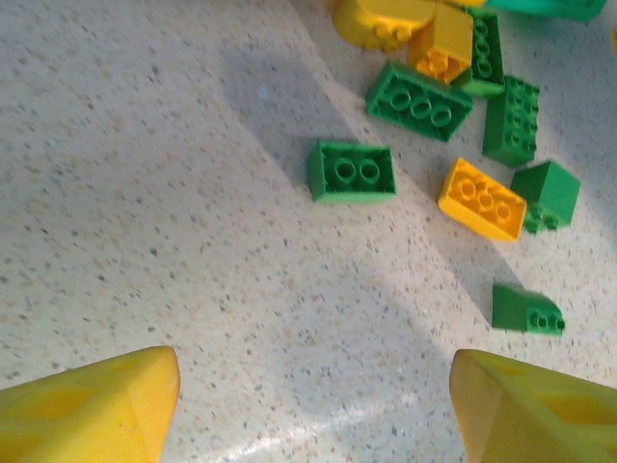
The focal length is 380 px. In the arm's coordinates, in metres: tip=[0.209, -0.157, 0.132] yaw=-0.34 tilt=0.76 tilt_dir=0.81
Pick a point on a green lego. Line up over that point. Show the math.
Green lego: at (352, 172)
Going straight down, the gripper lands at: (234, 335)
Offset right in the picture ~ 0.062 m
Offset up in the picture ~ 0.094 m
Picture right, in the arm's axes = (cos(yaw), sin(yaw)) = (cos(-0.34), sin(-0.34)) = (0.943, -0.333)
Picture up, in the arm's axes = (-sin(yaw), cos(yaw)) = (0.333, 0.943)
Move = offset right * picture right + offset up * picture up = 0.062 * (0.943, -0.333) + 0.094 * (0.333, 0.943) = (0.090, 0.068) m
Target = tip + move = (0.209, -0.157) + (0.090, 0.068) = (0.299, -0.089) m
Distance to move = sqrt(0.090**2 + 0.068**2) = 0.113 m
Lined up before the move (within 0.02 m)? 0.113 >= 0.02, so no
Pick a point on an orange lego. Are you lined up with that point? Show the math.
Orange lego: at (482, 200)
Going straight down, the gripper lands at: (234, 335)
Offset right in the picture ~ 0.164 m
Offset up in the picture ~ 0.089 m
Picture right, in the arm's axes = (cos(yaw), sin(yaw)) = (cos(-0.34), sin(-0.34)) = (0.943, -0.333)
Picture up, in the arm's axes = (-sin(yaw), cos(yaw)) = (0.333, 0.943)
Move = offset right * picture right + offset up * picture up = 0.164 * (0.943, -0.333) + 0.089 * (0.333, 0.943) = (0.184, 0.029) m
Target = tip + move = (0.209, -0.157) + (0.184, 0.029) = (0.393, -0.128) m
Distance to move = sqrt(0.184**2 + 0.029**2) = 0.186 m
Lined up (within 0.02 m)? 0.186 >= 0.02, so no
